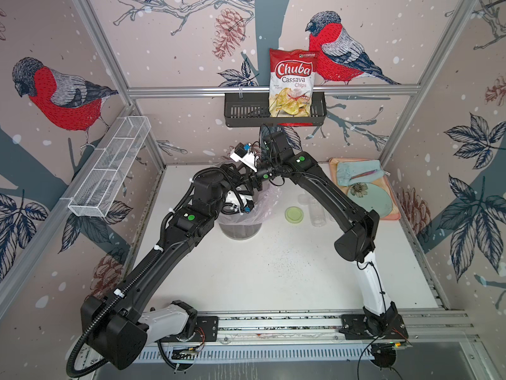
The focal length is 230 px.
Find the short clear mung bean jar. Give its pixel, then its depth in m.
(317, 212), 1.012 m
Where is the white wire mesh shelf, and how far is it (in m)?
(103, 179), 0.762 m
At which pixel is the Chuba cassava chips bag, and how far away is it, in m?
(292, 73), 0.857 m
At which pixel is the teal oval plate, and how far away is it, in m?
(371, 196), 1.086 m
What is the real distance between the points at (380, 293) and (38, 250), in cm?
87.3
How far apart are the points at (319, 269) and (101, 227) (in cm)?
81.6
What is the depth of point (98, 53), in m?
0.818
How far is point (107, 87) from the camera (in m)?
0.870
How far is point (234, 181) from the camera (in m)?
0.667
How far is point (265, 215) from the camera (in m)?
0.846
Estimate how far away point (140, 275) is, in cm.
43.4
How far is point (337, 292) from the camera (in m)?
0.832
